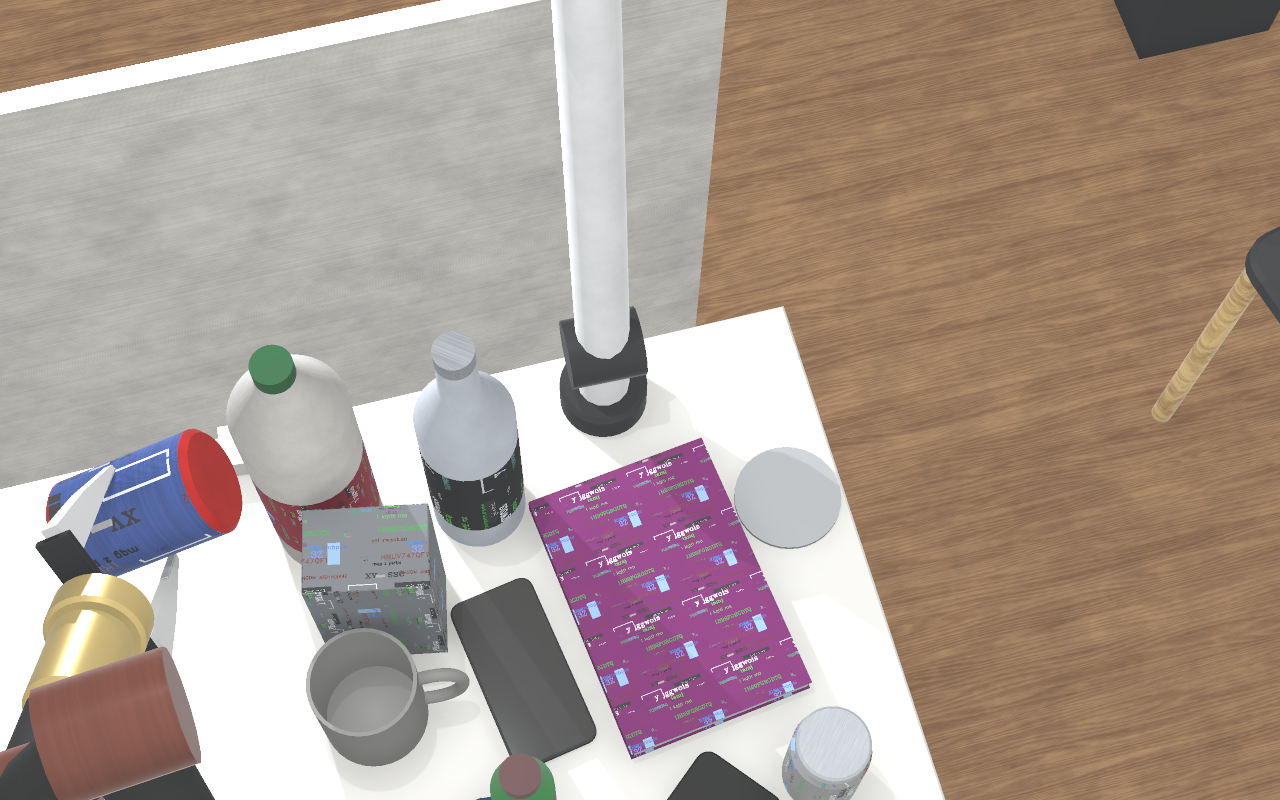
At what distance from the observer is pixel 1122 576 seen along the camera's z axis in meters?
2.571

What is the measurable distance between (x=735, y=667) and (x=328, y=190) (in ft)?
1.947

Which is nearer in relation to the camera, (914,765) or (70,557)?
(70,557)

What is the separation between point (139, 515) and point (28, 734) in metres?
0.218

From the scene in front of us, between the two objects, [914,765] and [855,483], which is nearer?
[914,765]

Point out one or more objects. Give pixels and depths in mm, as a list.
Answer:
- bottle [522,779]: 1362 mm
- box [376,573]: 1392 mm

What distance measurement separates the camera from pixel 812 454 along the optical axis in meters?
1.614

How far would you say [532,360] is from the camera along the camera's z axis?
2221 millimetres

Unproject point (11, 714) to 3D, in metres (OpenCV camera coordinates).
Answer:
(-0.496, 0.248, 1.520)

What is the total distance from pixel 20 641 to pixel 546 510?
1.421 feet

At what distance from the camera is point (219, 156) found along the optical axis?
1.671 meters

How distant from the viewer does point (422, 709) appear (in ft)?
4.865

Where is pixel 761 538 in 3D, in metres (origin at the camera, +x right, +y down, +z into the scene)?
(0.100, 0.114, 1.584)

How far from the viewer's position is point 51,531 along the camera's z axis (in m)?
1.174

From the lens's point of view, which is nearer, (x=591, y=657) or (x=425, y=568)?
(x=425, y=568)

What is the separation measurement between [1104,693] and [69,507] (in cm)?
165.3

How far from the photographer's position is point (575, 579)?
1.553 m

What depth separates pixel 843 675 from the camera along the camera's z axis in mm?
1544
